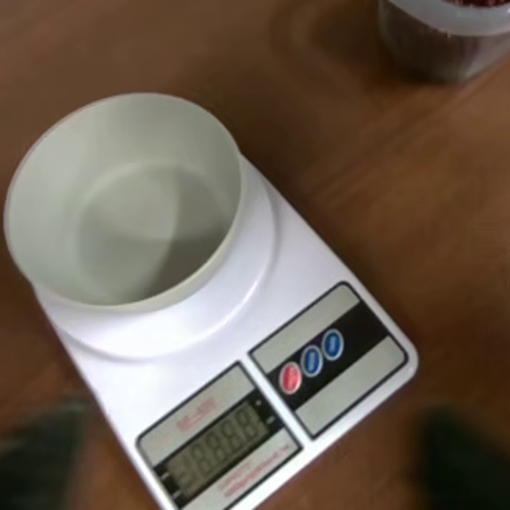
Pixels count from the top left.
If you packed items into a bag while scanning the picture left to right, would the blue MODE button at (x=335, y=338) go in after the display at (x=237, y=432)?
yes

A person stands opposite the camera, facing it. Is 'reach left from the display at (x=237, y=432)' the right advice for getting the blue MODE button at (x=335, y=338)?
yes

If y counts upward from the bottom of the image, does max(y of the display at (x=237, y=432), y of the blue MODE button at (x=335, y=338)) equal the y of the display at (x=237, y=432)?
no

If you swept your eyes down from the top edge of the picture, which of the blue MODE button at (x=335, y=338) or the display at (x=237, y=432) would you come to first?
the blue MODE button

